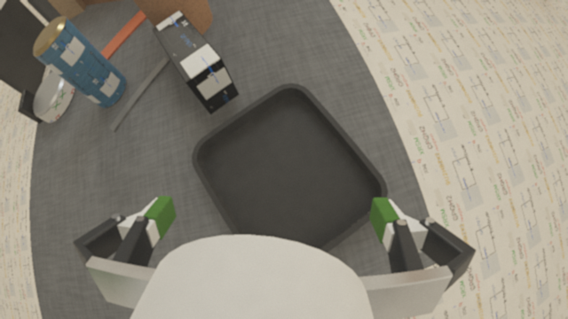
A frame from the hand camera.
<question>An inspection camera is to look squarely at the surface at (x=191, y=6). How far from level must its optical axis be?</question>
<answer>3°</answer>
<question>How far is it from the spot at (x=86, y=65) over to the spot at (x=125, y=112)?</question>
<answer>7.9 centimetres</answer>
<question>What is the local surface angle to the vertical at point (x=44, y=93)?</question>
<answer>90°</answer>
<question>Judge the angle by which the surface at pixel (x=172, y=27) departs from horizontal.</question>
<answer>0°</answer>
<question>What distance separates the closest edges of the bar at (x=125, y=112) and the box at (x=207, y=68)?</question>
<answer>0.9 centimetres</answer>
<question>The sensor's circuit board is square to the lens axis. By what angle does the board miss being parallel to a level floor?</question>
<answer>18°</answer>
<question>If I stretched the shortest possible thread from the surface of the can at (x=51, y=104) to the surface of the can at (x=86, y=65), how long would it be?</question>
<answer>6.8 centimetres</answer>
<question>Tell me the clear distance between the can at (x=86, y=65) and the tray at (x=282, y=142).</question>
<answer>15.4 centimetres</answer>
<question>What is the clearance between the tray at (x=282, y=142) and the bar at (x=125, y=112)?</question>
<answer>12.5 centimetres</answer>
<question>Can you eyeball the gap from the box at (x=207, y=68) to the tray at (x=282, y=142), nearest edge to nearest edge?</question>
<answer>3.0 centimetres</answer>
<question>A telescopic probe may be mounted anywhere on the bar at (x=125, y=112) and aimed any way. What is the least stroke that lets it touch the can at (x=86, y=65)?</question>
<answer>1.8 centimetres</answer>
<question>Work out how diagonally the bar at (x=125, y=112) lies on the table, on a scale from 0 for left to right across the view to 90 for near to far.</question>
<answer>56°</answer>
